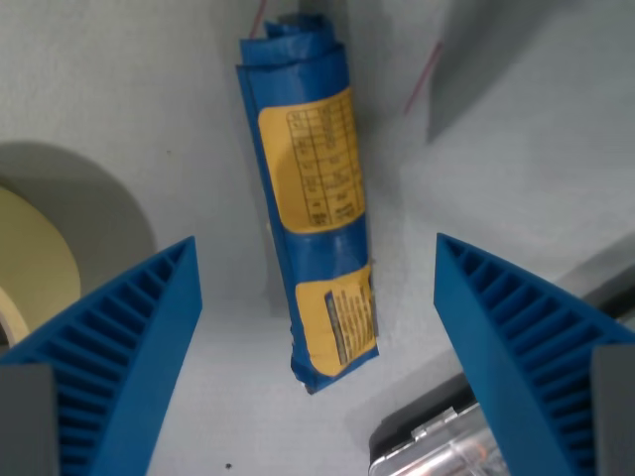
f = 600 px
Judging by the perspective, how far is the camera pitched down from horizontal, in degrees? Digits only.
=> 63
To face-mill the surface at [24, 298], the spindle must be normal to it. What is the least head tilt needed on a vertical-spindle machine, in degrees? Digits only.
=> 87
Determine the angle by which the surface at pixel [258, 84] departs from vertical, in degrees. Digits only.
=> 59
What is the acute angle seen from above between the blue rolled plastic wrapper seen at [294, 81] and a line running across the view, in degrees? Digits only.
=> 83
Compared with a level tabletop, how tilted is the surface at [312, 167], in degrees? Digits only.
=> 10
